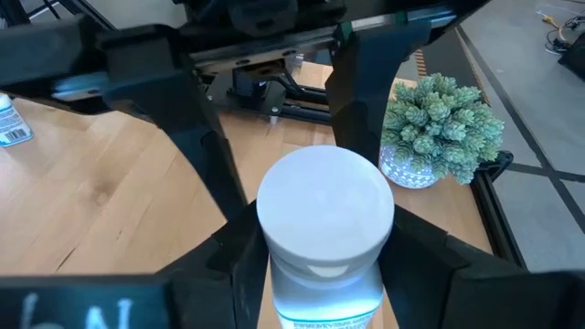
Give the 3D distance separating the cap located at (324,206) and pixel (82,307). I need it in cm. A rough figure will do. Leave out the unit. 6
What's the range from the camera to the cap located at (324,206), in cm? A rough figure will do. Leave out the unit. 8
Judging from the image, how far is pixel (128,63) from pixel (336,40), in cm? A rough figure will do. Leave out the unit. 8
How far are pixel (404,244) and pixel (463,165) from each other, in cm? A rough figure will do. Leave out the unit. 32
